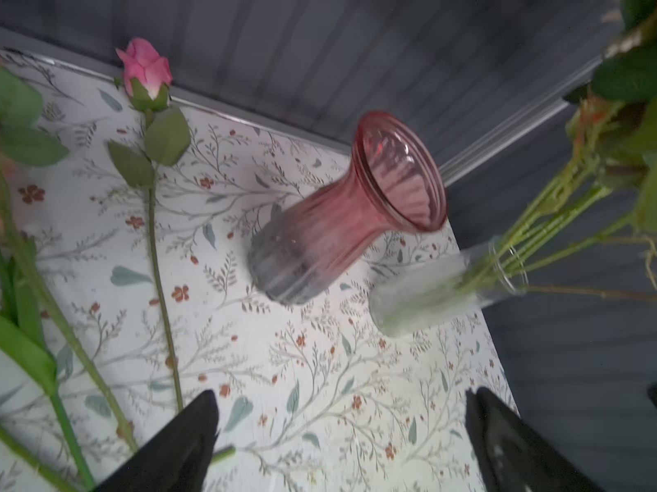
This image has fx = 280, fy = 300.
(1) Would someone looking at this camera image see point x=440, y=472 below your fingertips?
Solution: yes
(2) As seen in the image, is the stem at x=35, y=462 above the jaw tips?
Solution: no
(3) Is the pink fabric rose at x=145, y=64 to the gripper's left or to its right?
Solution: left
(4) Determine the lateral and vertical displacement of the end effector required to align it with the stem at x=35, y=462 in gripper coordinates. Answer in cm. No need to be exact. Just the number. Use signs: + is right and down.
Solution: [-21, 12]
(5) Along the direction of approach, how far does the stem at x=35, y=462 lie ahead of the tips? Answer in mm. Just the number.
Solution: 47
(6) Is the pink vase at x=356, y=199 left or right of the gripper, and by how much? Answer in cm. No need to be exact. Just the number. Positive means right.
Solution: 1
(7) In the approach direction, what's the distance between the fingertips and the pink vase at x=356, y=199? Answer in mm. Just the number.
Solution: 140
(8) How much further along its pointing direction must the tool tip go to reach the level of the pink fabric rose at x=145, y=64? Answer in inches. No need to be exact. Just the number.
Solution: 11
